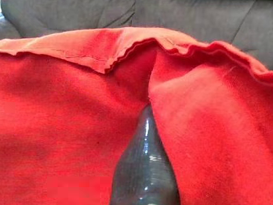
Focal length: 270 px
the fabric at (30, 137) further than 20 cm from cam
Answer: no
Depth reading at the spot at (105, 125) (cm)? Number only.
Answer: 9.7
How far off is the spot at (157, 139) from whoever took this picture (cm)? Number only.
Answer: 6.7
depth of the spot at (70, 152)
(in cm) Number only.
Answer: 9.7
